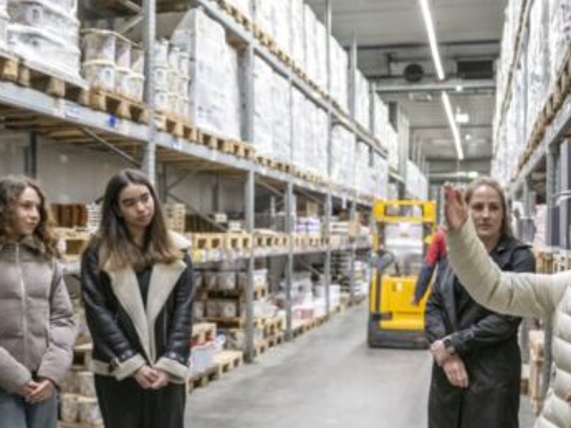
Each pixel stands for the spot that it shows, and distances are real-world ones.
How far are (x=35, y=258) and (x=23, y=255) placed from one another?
6 centimetres

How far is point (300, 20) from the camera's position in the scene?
11833 millimetres

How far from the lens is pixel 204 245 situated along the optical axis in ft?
26.9

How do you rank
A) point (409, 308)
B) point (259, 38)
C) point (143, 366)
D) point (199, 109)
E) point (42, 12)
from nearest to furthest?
point (143, 366)
point (42, 12)
point (199, 109)
point (259, 38)
point (409, 308)

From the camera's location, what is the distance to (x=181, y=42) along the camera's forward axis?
25.1 feet

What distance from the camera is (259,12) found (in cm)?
968

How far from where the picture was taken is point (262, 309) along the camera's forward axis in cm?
1067

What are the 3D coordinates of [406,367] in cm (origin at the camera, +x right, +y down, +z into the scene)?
(150, 192, 958)

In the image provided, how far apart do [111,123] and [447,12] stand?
1349 cm

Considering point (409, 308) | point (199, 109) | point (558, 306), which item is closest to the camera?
point (558, 306)

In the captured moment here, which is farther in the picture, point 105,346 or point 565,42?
point 565,42

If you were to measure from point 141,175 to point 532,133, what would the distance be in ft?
14.7

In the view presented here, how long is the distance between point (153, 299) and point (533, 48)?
15.9 ft

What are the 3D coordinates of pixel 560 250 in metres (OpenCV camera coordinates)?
(1.58, 0.22, 4.55)

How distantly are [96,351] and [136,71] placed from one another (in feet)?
11.3

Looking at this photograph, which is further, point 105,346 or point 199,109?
point 199,109

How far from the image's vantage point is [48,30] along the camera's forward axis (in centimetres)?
517

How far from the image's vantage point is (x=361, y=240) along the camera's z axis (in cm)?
1834

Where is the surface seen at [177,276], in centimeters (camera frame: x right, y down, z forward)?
(-54, 31, 382)

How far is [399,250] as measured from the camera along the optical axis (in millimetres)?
12746

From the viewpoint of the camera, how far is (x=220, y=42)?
828 cm

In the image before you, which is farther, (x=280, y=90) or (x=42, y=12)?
(x=280, y=90)

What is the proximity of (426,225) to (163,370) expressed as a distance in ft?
33.1
